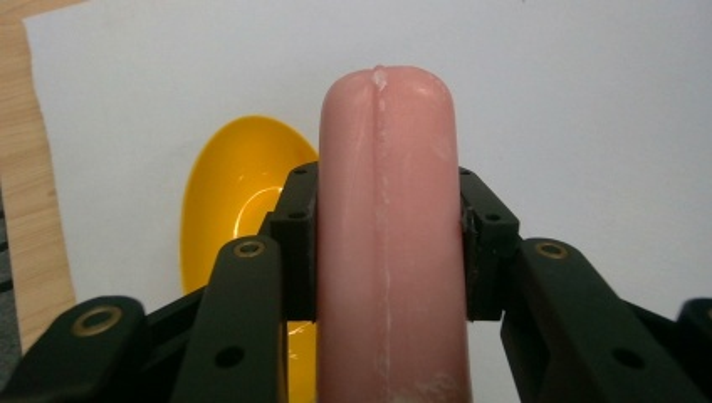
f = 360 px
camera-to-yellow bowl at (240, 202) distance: 182mm
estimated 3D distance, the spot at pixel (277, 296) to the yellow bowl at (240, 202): 128mm
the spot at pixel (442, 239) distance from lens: 81mm
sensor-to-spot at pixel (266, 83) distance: 244mm
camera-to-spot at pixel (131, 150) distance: 220mm
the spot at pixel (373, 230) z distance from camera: 79mm
